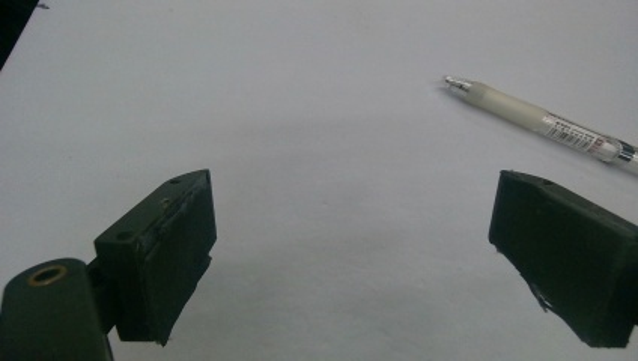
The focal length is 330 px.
the depth at the printed label at pixel (x=571, y=134)? 6.4 in.
How far away does pixel (x=300, y=29) sit from the point where this was shot? 8.2 in.
Tell me how far into the scene pixel (x=476, y=327) sits, measured from the camera. 4.6 in.
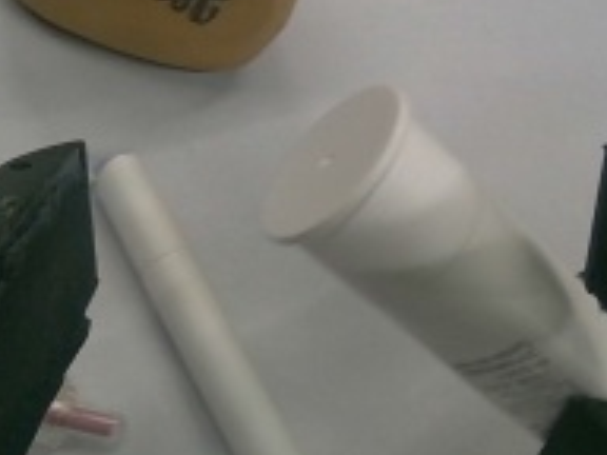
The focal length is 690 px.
the depth at the slim white stick at pixel (x=213, y=349)? 6.0 in.
How far away does pixel (x=140, y=206) sit from the point where this was shot? 6.1 in.
Tell me how far into the scene pixel (x=67, y=323) sits, measured from the camera. 3.6 in.
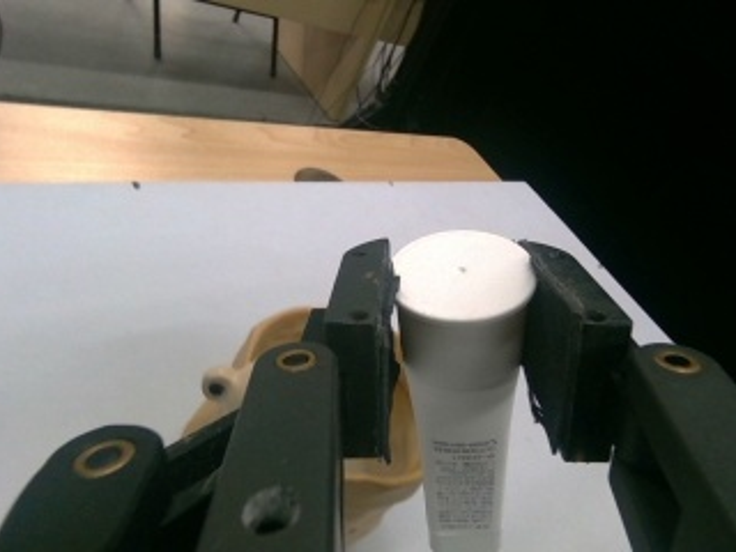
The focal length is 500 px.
the depth at the white tube at pixel (x=458, y=346)? 3.7 in.
How far away does pixel (x=550, y=332) sit from the point where this was shot? 3.4 in.
Tell me how far into the scene pixel (x=580, y=201) sits, measured from the camera. 36.0 in.
